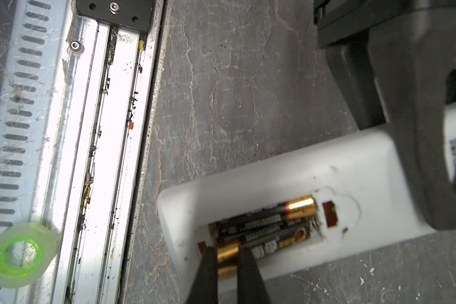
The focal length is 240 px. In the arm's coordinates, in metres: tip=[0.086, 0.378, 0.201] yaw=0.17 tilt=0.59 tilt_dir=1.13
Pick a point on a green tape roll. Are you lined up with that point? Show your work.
Green tape roll: at (4, 273)
Where the gripper would land: (166, 169)
Error right in the picture ≈ -0.142 m
Error up in the picture ≈ -0.074 m
Picture right, in the arm's axes = (cos(yaw), sin(yaw)) = (cos(0.17), sin(0.17)) = (0.986, 0.169)
Picture up, in the arm's axes = (-sin(yaw), cos(yaw)) = (-0.169, 0.986)
Move = error right × picture right + error up × picture up = -0.142 × (0.986, 0.169) + (-0.074) × (-0.169, 0.986) = (-0.128, -0.097) m
New position = tip + move = (0.086, 0.378) + (-0.128, -0.097) = (-0.042, 0.281) m
Distance to move = √((-0.128)² + (-0.097)²) = 0.161 m
Lined up (within 0.02 m)? 0.161 ≥ 0.02, so no
